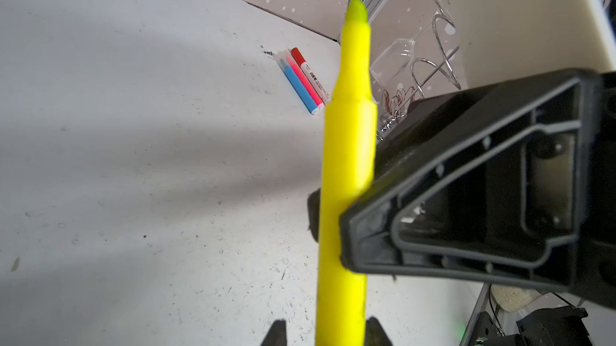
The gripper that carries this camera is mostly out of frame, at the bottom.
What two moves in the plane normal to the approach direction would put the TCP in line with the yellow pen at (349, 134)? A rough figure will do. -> 1 cm right / 7 cm up.
